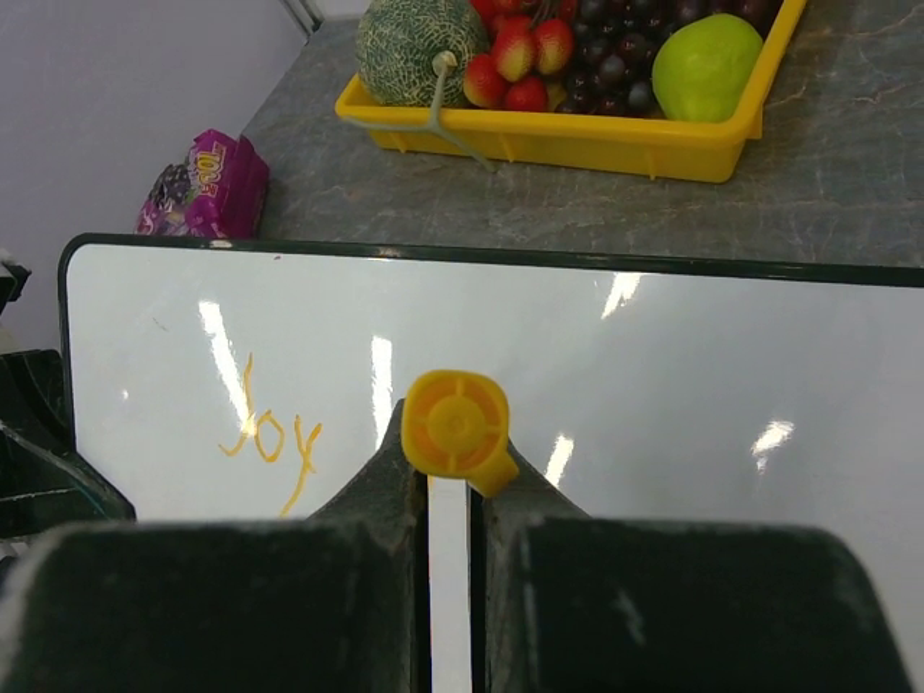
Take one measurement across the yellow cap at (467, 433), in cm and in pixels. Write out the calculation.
Physical span ≈ 1.5 cm
Edges: (402, 433), (507, 433)
Span in pixels = 507 - 402 = 105 px
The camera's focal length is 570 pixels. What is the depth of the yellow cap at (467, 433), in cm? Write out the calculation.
Distance from the camera = focal length × physical span / span in pixels = 570 × 1.5 / 105 = 8.1 cm
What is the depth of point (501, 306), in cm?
20.6
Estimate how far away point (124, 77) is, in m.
0.67
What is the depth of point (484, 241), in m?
0.47
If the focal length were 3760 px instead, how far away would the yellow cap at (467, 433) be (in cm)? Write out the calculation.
Distance from the camera = focal length × physical span / span in pixels = 3760 × 1.5 / 105 = 53.7 cm
